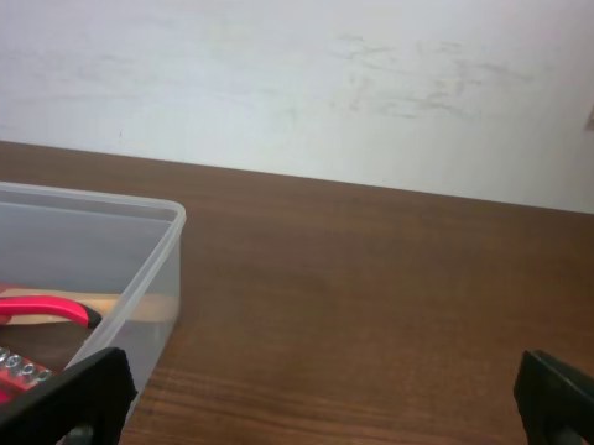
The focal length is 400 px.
> Check whether pixel column 258, row 251 lies at a greater depth than pixel column 198, row 115. (Y/N)
N
> Check whether pixel column 134, row 165 lies at a greater depth than pixel column 93, row 299. (Y/N)
Y
> Check whether pixel column 120, row 314 lies at a greater depth than pixel column 185, row 45. (Y/N)
N
> Guess how far pixel column 245, row 236 is from the lens. Use mm.
470
> distance pixel column 258, row 251 and pixel column 185, row 45
Use mm.
322
> What distance separates pixel column 198, row 115 from pixel column 245, row 236, in mm?
240
